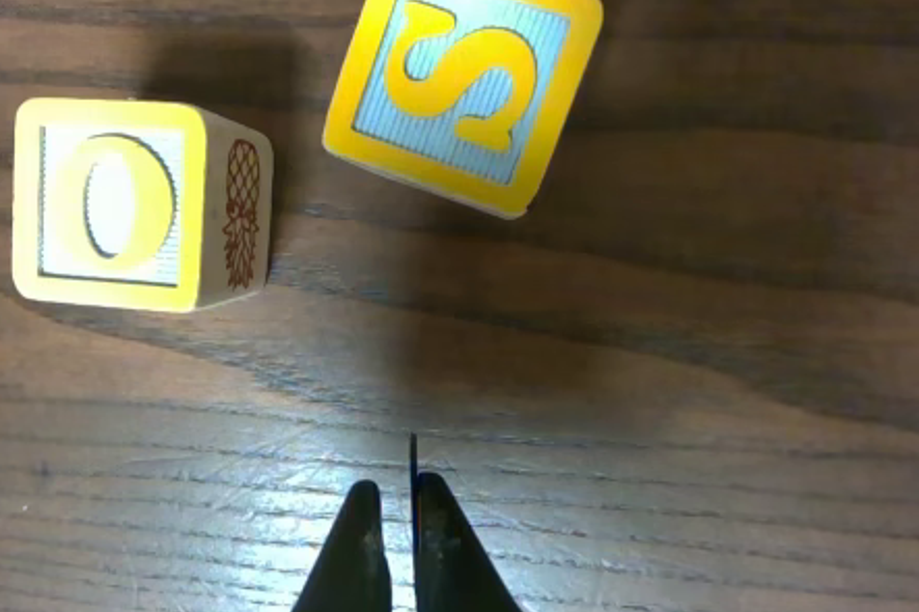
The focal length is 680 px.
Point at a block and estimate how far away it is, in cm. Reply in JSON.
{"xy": [463, 67], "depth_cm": 8.7}
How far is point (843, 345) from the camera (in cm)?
11.1
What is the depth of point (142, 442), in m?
0.132
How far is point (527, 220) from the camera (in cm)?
11.7
